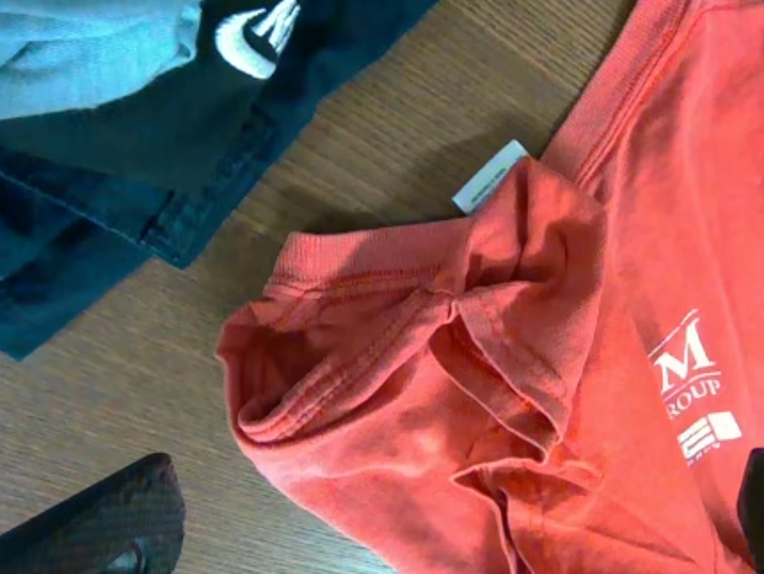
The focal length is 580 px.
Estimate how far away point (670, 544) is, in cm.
25.1
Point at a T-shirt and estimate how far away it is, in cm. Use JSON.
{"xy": [725, 285], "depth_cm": 25.3}
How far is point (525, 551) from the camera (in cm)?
22.5
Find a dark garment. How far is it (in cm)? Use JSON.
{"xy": [27, 230], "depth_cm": 15.5}
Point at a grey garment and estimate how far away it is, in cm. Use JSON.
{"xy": [34, 36], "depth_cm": 11.3}
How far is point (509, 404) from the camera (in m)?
0.185
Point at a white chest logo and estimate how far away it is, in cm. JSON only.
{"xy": [244, 57], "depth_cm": 14.6}
